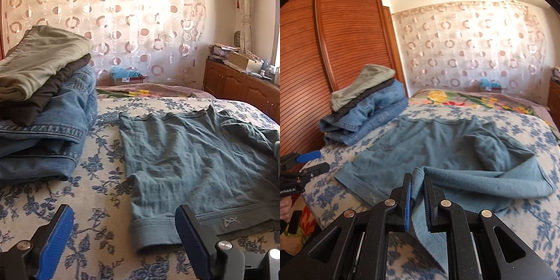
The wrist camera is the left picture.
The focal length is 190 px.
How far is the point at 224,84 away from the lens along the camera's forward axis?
1896 millimetres

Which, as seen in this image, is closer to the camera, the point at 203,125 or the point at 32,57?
the point at 32,57

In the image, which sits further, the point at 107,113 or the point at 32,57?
the point at 107,113

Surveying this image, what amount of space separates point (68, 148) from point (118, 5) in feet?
6.638

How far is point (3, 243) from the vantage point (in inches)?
5.07

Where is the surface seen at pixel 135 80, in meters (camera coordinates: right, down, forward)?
(-0.044, -0.636, 1.924)

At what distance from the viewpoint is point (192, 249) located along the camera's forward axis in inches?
3.10

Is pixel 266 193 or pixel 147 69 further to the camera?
pixel 147 69

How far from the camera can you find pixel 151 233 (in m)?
0.146

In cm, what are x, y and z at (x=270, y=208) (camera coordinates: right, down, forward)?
(17.1, 8.1, 18.6)

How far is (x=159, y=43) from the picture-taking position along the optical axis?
1931 millimetres

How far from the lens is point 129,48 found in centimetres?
191.9

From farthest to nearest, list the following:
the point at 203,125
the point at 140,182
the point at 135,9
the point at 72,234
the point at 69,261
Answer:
the point at 135,9
the point at 203,125
the point at 140,182
the point at 72,234
the point at 69,261

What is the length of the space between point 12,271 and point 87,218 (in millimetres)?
133

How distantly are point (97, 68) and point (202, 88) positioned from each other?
1.326m

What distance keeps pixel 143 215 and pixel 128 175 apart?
72mm

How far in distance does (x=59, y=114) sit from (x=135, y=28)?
2.009m

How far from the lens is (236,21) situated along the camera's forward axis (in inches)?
72.92

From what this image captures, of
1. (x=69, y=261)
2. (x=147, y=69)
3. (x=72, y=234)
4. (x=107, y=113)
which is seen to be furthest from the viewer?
(x=147, y=69)

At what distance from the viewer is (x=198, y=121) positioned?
1.188ft

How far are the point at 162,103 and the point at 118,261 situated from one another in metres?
0.379

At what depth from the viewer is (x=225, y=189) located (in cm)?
21.5

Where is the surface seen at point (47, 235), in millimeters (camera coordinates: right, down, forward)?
(-44, 45, 73)
